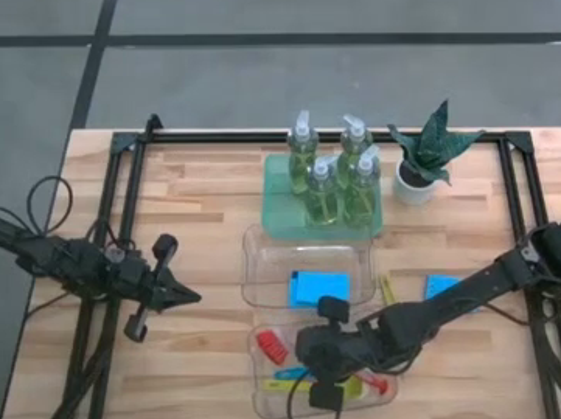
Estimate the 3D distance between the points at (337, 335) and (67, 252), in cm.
45.2
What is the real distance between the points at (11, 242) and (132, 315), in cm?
26.2
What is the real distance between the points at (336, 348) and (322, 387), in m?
0.14
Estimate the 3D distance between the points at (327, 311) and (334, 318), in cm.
2.0
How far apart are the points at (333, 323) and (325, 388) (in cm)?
11.2
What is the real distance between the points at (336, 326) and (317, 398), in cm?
12.5
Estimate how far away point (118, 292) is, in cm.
84.2
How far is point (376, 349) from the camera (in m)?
0.72
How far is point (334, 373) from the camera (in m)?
0.71
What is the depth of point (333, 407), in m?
0.81
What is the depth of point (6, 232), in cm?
86.5
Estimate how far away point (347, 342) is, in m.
0.73
